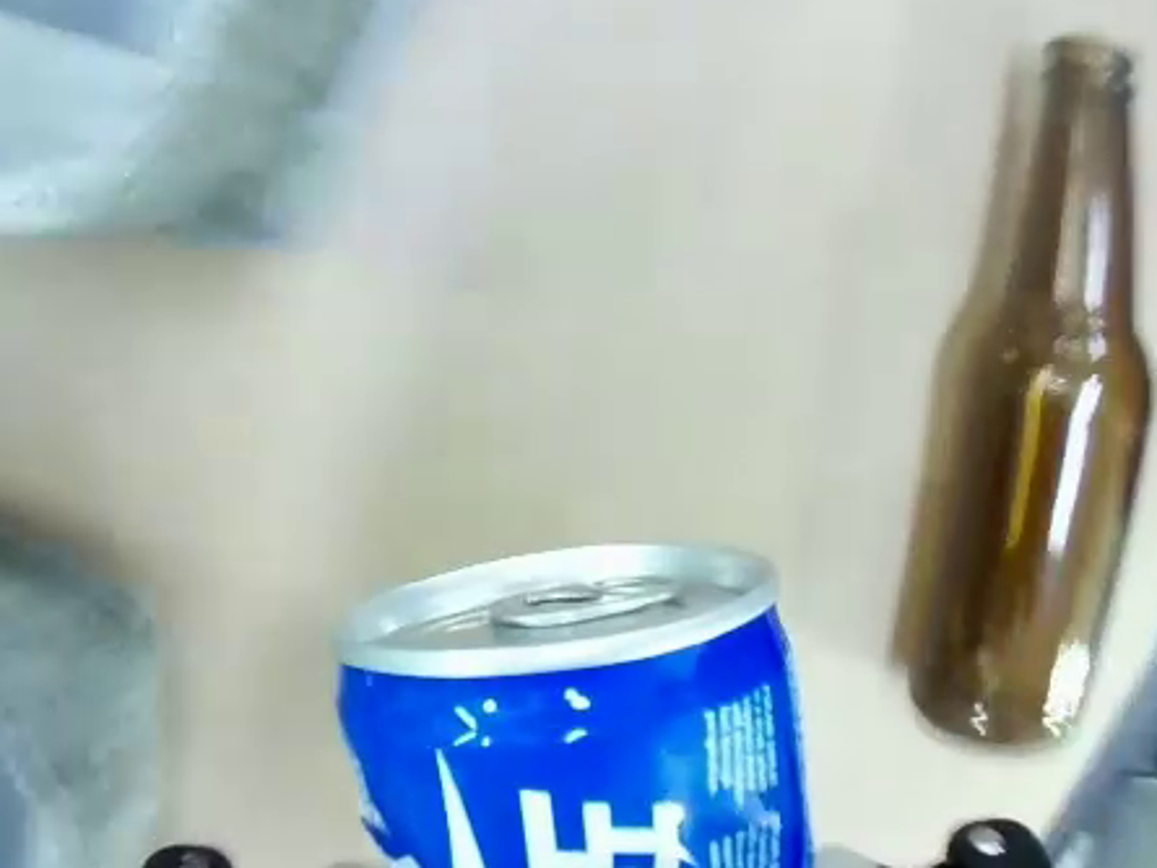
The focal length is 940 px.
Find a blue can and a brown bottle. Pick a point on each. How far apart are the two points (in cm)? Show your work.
Blue can: pixel (568, 721), depth ≈ 8.5 cm
Brown bottle: pixel (1059, 375), depth ≈ 20.3 cm
Offset across the image ≈ 12.8 cm
Depth offset = 20.3 - 8.5 = 11.8 cm
Straight-line distance = √(offset across the image² + depth offset²) = √(12.8² + 11.8²) = 17.4 cm
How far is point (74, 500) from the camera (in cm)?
21.5
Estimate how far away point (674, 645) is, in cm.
8.6
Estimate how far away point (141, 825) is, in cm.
21.2
